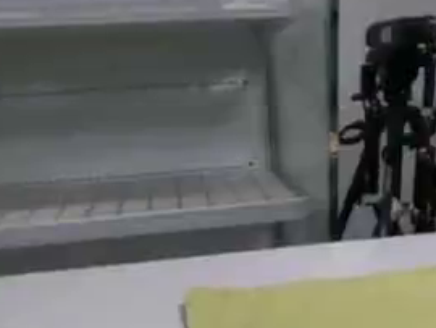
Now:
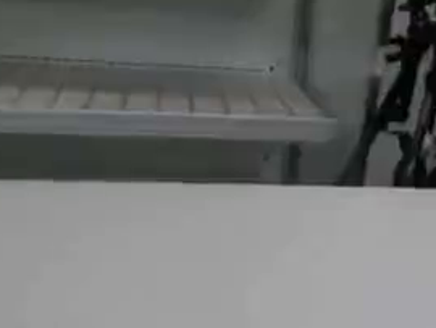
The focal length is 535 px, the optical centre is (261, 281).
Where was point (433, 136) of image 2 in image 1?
[401, 201]
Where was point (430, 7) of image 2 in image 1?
[379, 94]
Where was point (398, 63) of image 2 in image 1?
[359, 144]
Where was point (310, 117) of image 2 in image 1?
[285, 198]
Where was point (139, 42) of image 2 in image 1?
[131, 158]
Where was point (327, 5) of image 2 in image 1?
[287, 105]
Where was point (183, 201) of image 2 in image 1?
[169, 273]
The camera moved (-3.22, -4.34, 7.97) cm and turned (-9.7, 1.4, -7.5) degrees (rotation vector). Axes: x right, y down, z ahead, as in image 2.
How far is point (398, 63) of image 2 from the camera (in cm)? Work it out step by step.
Match in image 1: (359, 144)
Lens distortion: small
Without the rotation = (359, 144) rotated by (9.7, -1.4, 7.5) degrees = (375, 58)
Shift in x = 375 - 398 = -23 px
Pixels from centre = 375 - 261 = 114 px
Depth = (focal length * move right - pixels from centre * move ahead) / shift = (535 * (-3.22) - 114 * 7.97) / (-23) = (-1722.7 - 908.58) / (-23) = -2631.28 / (-23) = 114.4 cm
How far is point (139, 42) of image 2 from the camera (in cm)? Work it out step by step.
Match in image 1: (131, 158)
Lens distortion: small
Without the rotation = (131, 158) rotated by (9.7, -1.4, 7.5) degrees = (133, 39)
Shift in x = 133 - 139 = -6 px, too small to triangulate
Estimated depth ~ 113.4 cm
